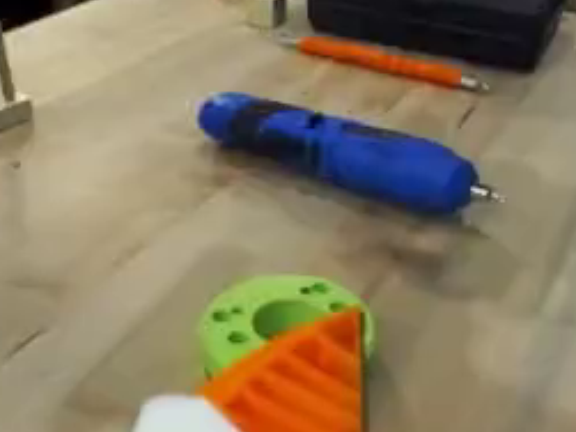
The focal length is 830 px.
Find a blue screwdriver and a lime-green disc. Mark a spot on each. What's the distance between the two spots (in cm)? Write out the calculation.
Blue screwdriver: pixel (398, 168), depth ≈ 53.4 cm
Lime-green disc: pixel (269, 304), depth ≈ 43.3 cm
Gap in the image plane ≈ 11.1 cm
Depth gap = 53.4 - 43.3 = 10.1 cm
Distance = √(gap in the image plane² + depth gap²) = √(11.1² + 10.1²) = 15.0 cm
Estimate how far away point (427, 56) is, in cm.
79.4
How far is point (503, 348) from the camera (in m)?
0.451
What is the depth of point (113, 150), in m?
0.593
